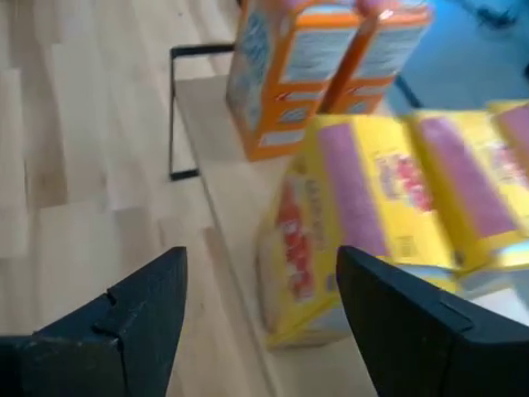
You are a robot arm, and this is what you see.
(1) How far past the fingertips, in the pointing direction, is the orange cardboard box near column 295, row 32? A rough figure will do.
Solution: 11 centimetres
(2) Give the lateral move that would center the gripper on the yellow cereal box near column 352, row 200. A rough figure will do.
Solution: right by 3 centimetres
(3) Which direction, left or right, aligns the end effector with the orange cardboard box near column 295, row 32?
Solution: right
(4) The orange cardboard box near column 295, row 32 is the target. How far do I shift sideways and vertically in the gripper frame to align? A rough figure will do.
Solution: right by 2 centimetres, then up by 7 centimetres
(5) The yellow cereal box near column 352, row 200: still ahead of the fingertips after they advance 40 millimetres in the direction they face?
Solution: no
